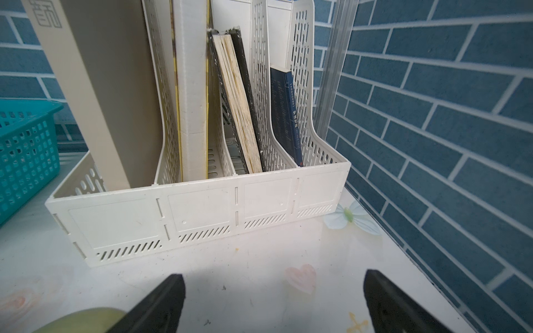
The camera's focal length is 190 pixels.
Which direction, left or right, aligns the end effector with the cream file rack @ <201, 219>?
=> Left.
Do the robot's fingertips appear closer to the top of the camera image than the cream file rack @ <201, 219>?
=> No.
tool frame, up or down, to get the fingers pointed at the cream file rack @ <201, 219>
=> Down.
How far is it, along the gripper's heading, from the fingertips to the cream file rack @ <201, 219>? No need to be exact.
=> Roughly 11 cm.
